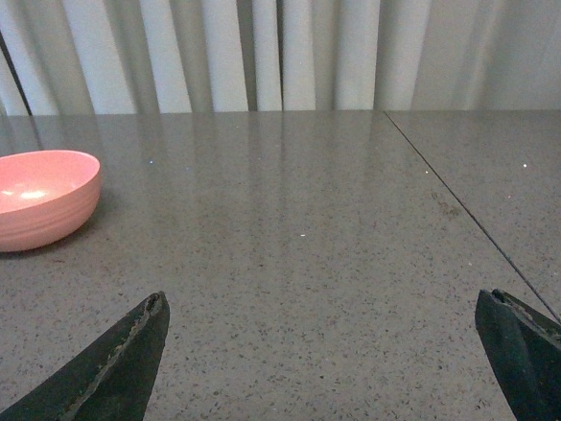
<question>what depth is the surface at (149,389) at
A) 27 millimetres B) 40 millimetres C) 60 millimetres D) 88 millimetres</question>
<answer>D</answer>
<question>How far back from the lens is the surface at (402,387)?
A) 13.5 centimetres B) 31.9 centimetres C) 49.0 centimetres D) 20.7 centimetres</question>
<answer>D</answer>
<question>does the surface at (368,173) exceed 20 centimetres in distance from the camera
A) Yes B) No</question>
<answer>A</answer>
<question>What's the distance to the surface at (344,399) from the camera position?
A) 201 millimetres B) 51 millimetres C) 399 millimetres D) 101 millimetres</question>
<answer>A</answer>
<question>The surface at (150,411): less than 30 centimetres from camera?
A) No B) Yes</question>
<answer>B</answer>
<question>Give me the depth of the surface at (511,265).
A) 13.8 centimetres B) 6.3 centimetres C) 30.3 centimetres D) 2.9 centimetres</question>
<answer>C</answer>
